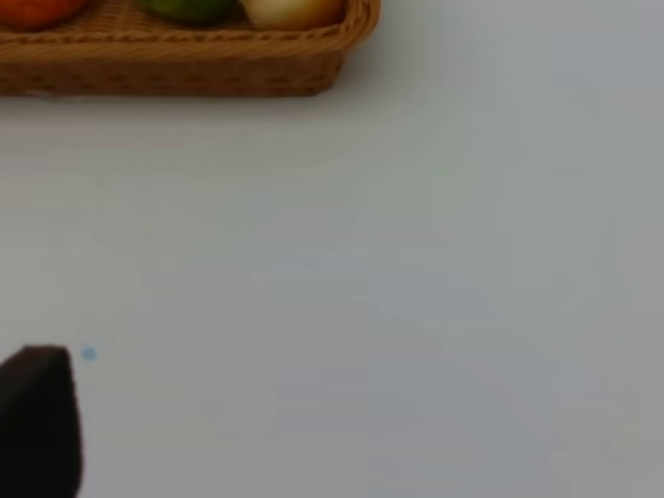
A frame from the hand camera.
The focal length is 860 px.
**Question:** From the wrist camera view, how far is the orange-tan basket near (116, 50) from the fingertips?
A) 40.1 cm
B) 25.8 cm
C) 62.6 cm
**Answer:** A)

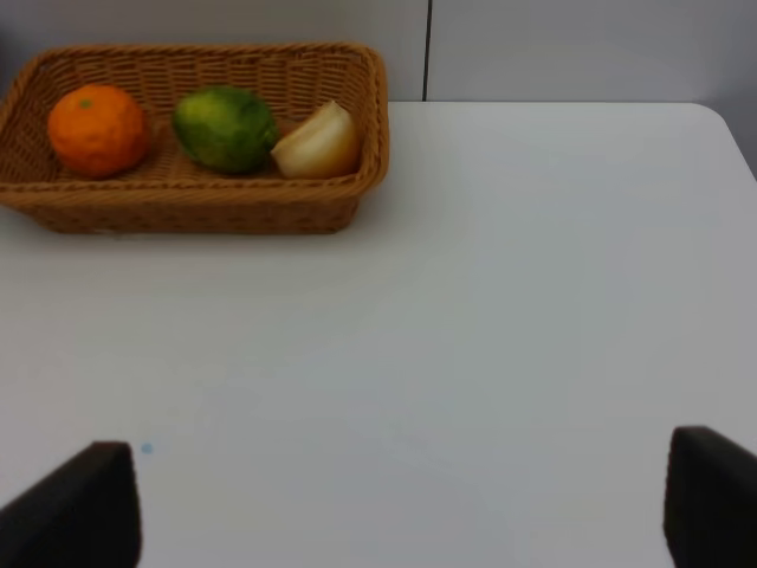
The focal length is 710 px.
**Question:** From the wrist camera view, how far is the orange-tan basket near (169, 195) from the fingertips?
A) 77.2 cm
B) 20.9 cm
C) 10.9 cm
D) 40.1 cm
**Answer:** D)

